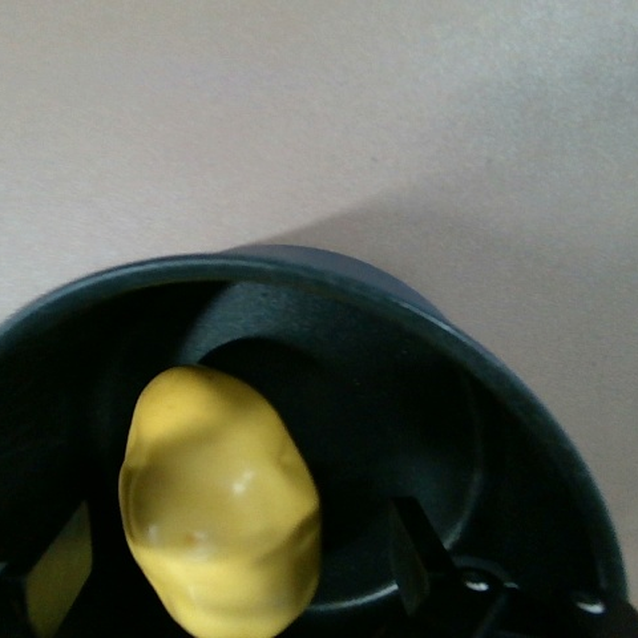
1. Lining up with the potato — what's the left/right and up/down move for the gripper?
left 0.2 inches, up 0.4 inches
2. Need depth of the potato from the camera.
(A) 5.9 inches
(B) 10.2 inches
(A) 5.9 inches
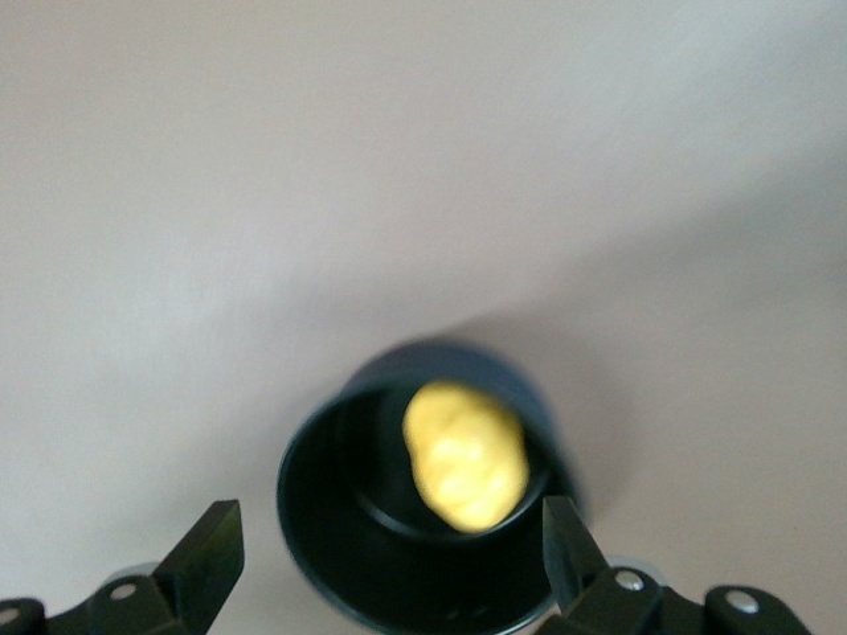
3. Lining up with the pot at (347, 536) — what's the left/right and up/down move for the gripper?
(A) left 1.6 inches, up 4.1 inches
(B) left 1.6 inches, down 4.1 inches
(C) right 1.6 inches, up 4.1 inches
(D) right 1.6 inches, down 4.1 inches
(B) left 1.6 inches, down 4.1 inches
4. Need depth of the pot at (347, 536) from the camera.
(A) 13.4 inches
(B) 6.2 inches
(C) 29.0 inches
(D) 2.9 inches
(A) 13.4 inches
